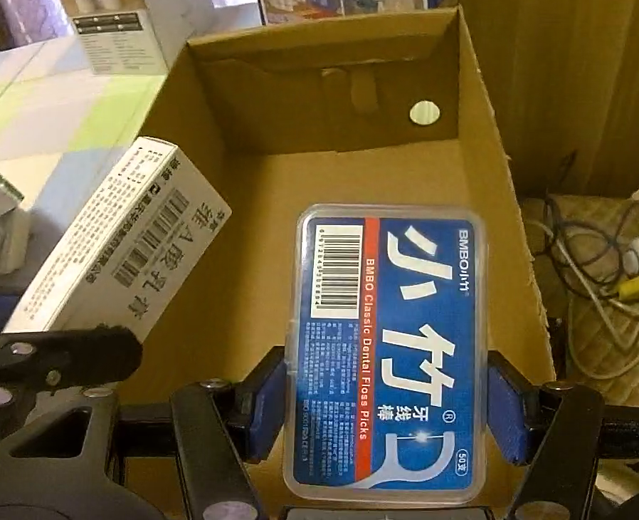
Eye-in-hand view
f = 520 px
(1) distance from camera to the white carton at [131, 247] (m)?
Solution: 0.172 m from the camera.
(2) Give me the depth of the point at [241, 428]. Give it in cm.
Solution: Looks like 10.0 cm.
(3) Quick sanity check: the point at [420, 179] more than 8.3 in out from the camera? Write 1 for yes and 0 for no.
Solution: 1
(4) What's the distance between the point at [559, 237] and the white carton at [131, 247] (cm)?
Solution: Best guess: 70.0 cm.
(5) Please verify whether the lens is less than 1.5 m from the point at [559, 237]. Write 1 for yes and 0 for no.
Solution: 1
